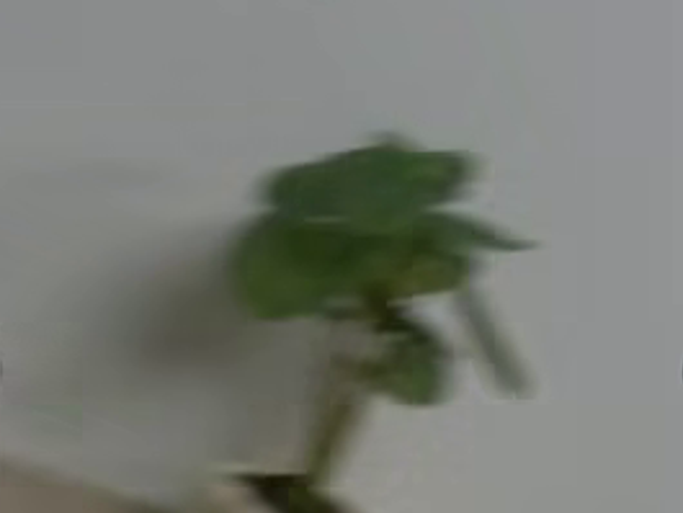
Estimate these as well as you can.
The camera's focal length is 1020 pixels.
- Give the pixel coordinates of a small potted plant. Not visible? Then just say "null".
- x=338, y=385
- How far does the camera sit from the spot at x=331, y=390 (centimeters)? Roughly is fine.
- Roughly 53 cm from the viewpoint.
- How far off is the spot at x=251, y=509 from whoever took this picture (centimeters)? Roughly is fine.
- Roughly 50 cm.
